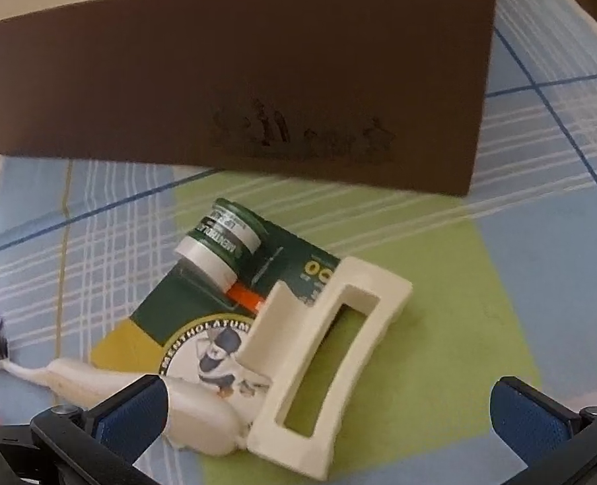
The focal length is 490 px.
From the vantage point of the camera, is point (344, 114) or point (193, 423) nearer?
point (193, 423)

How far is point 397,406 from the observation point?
191mm

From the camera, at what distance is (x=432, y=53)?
165mm

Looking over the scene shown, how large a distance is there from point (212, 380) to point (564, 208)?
18.9 cm

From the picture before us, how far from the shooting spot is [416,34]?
0.159m

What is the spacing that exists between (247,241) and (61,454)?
15.8 centimetres

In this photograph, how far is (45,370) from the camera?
21.8cm

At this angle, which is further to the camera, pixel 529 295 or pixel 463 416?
pixel 529 295

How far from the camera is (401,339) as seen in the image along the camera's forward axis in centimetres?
20.7

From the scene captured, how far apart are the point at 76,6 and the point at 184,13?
55 mm

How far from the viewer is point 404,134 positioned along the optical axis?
20.9cm

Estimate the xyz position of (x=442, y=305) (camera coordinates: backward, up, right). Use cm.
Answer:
(-21.0, -2.8, 6.4)

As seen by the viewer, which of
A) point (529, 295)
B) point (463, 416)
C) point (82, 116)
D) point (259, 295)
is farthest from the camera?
point (82, 116)

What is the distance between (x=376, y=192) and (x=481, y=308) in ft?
0.264

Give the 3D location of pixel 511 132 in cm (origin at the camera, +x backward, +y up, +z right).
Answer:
(-25.2, 6.2, 11.7)

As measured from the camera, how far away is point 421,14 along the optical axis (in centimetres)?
15.1

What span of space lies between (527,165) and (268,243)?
0.465 ft

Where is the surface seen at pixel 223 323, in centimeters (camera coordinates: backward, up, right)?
(-22.7, -3.8, -3.5)

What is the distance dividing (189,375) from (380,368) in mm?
86

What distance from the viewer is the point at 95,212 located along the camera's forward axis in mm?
283

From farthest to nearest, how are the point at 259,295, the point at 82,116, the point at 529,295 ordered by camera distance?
the point at 82,116 → the point at 259,295 → the point at 529,295

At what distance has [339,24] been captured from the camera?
0.542ft

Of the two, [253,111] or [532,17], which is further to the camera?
[532,17]
